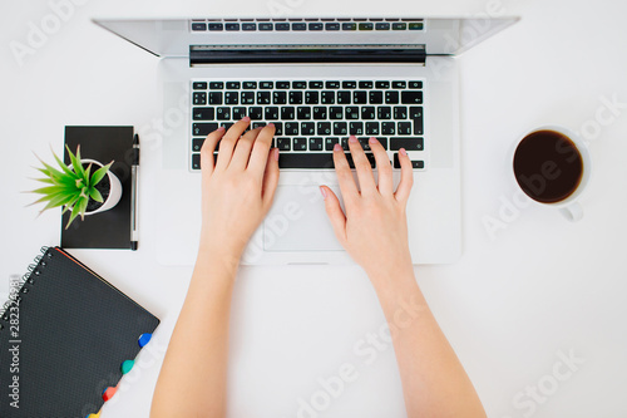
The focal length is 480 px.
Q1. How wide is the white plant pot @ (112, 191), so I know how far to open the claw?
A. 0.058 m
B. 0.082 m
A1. A

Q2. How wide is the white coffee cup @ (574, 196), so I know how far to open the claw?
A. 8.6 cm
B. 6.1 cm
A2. A

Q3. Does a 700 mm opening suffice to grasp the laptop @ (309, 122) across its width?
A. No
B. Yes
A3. B

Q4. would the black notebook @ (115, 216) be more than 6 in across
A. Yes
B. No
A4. B

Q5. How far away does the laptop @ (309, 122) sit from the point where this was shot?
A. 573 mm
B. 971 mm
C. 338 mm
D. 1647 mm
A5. A

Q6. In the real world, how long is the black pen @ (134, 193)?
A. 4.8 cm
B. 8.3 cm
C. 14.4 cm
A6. C

